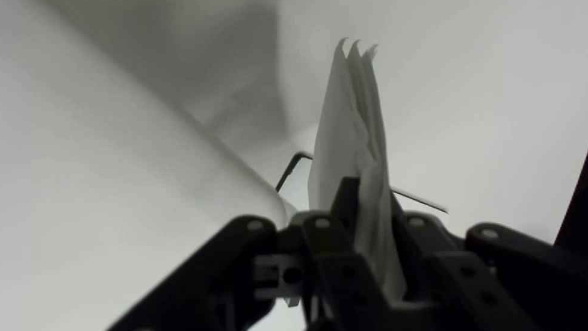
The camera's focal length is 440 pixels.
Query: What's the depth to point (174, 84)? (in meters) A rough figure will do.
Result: 0.27 m
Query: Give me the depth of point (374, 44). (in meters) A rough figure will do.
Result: 0.31 m
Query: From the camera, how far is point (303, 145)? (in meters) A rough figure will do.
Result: 0.33 m
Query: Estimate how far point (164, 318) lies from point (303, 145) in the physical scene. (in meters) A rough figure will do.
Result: 0.25 m
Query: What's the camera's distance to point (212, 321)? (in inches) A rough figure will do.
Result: 4 in
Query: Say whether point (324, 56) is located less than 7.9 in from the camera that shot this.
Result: No
